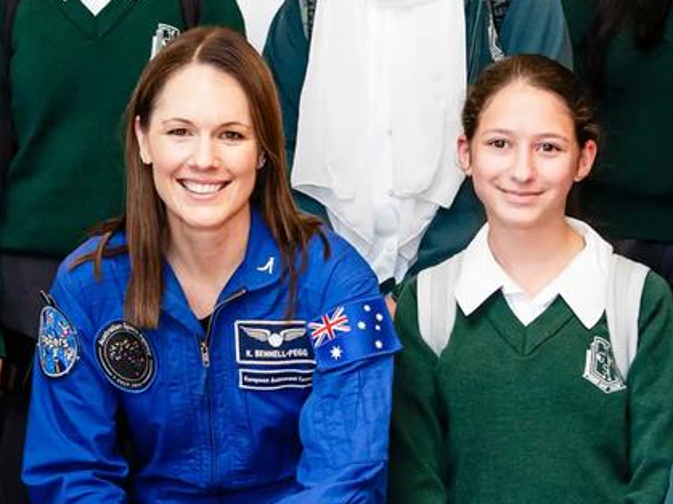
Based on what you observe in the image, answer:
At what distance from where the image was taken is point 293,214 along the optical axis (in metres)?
3.03

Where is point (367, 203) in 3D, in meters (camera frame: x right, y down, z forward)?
(0.05, -0.09, 3.46)

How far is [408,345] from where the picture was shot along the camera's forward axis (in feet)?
10.1

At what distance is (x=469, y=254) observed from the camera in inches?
121

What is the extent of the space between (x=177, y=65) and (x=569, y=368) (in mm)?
748

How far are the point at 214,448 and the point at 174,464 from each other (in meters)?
0.07

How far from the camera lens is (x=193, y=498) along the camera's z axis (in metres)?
3.01

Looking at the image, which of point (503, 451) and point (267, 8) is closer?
point (503, 451)

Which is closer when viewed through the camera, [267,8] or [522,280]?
[522,280]

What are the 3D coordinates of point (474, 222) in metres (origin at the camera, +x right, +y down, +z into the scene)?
(0.24, -0.05, 3.41)

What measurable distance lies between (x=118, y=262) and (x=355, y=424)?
45 cm

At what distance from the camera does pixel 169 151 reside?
9.60ft

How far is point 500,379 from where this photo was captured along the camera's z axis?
300 centimetres

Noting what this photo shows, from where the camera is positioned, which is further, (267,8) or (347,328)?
(267,8)

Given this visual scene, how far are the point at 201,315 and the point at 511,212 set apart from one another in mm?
497

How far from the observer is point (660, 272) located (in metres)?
3.74

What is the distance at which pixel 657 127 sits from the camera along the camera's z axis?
3.72 meters

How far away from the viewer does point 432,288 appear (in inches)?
122

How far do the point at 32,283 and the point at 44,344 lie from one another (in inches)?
18.4

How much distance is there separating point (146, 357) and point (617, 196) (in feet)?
3.92

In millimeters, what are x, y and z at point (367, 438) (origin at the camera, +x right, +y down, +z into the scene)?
(44, 273, 2892)
